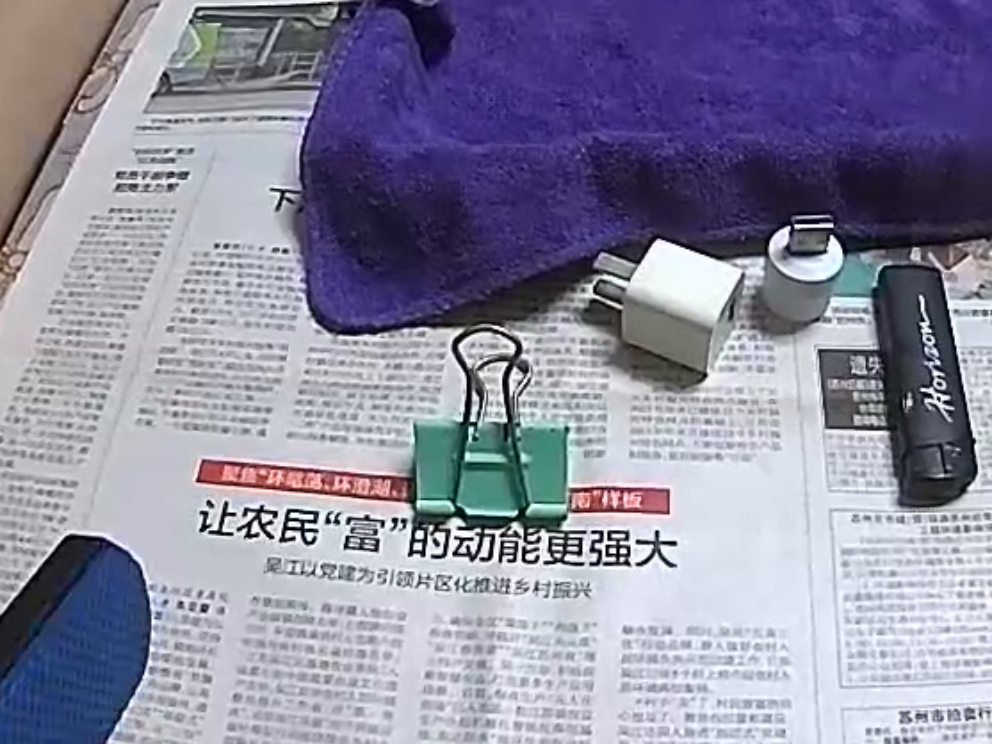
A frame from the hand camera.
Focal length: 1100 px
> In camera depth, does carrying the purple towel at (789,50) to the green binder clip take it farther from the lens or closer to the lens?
closer
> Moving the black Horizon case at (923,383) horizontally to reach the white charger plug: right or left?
left
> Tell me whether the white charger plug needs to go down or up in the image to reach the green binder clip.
down
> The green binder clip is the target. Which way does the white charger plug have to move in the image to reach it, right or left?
left
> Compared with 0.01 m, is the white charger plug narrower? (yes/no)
no
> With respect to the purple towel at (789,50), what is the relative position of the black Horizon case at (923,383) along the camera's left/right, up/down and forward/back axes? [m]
right: 0.021, then down: 0.115, then back: 0.113
